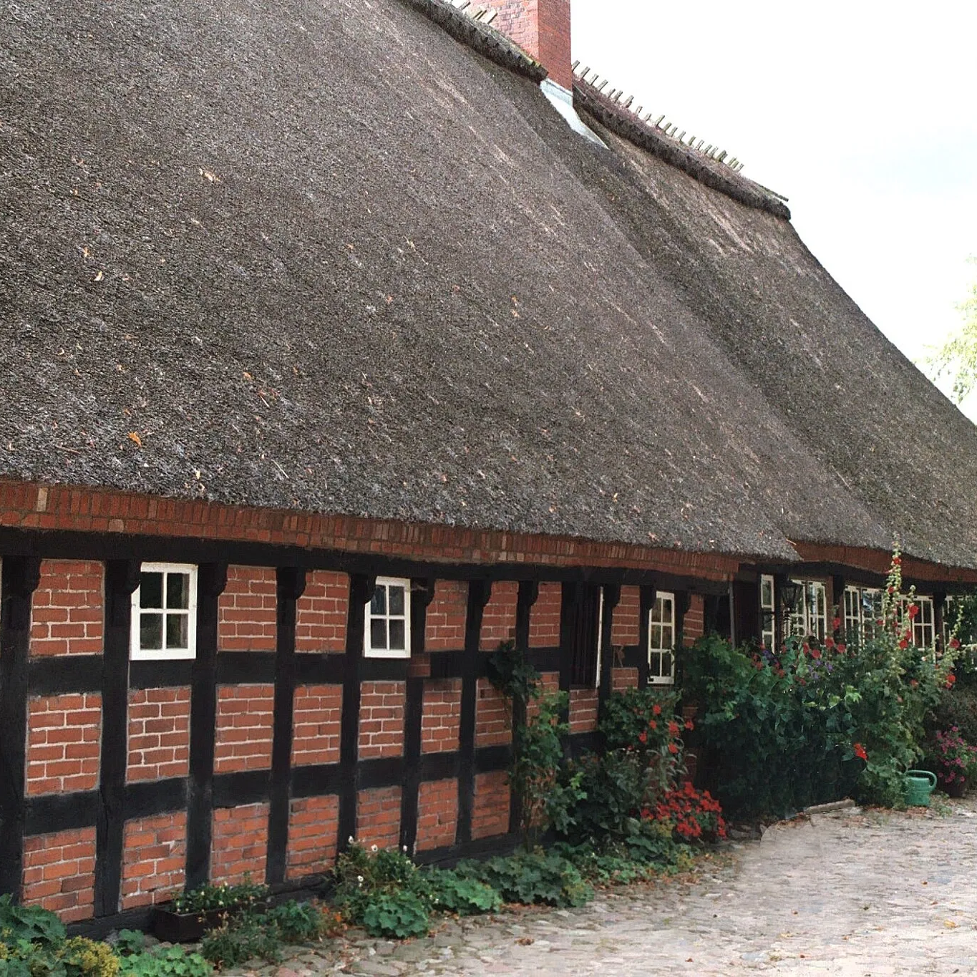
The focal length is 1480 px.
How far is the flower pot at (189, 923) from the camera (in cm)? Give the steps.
Opposite edges: (150, 913), (227, 918)
Actual size ≈ 33.8 cm
Size in the image = sqrt((227 - 150)^2 + (918 - 913)^2) = 77 px
Distance from the camera = focal length * actual size / size in the image = 1480 * 33.8 / 77 = 649.7 cm
